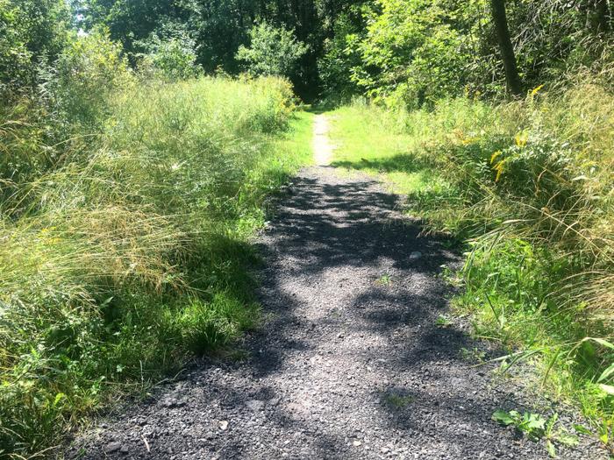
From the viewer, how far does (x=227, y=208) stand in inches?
220

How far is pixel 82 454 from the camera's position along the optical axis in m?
2.11

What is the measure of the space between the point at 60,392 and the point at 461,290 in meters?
3.23

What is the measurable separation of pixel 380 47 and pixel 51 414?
1210cm

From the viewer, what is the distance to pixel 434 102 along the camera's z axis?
420 inches

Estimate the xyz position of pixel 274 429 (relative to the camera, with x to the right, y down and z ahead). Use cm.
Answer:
(-19, 114, 235)

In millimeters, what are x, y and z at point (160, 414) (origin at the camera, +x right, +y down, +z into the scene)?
(-866, 1085, 2436)

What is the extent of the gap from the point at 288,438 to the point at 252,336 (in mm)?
1075

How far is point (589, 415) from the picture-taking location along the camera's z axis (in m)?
2.29

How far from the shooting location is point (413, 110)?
12.0m

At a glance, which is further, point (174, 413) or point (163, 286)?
point (163, 286)

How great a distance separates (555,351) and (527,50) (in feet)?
22.6

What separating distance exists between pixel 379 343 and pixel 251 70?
22.2m

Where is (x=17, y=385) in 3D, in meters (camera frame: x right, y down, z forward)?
(-1.49, 0.80, 2.13)

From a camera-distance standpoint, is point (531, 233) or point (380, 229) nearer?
point (531, 233)

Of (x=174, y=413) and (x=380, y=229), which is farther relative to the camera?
(x=380, y=229)

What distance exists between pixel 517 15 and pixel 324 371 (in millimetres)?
8283

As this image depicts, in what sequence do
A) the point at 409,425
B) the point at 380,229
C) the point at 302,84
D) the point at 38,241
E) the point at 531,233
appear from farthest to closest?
the point at 302,84, the point at 380,229, the point at 531,233, the point at 38,241, the point at 409,425

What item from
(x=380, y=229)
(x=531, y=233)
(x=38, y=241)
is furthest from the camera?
(x=380, y=229)

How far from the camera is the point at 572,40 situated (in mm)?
6969

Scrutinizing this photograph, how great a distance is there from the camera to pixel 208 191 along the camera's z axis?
5.24 m

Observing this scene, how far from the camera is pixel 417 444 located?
7.29 feet

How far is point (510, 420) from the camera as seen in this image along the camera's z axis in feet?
7.64
